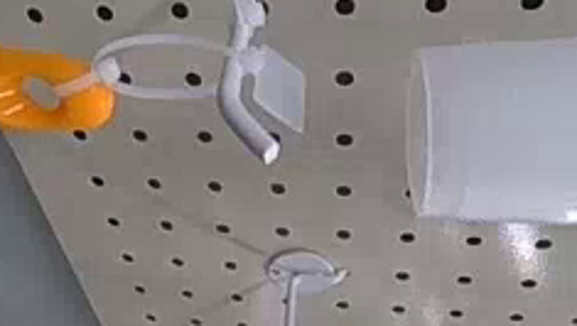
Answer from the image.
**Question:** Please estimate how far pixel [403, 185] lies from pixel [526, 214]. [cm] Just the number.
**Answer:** 13.3

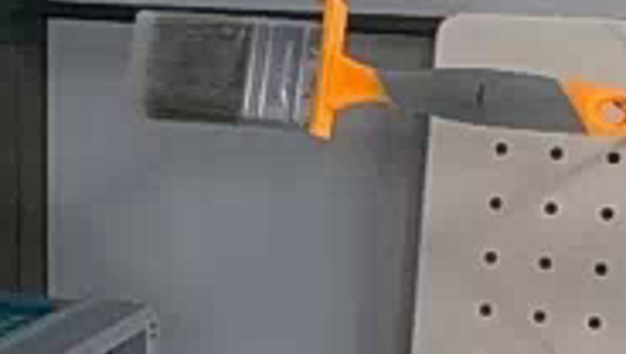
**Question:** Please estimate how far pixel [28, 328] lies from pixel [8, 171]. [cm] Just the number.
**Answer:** 20.2

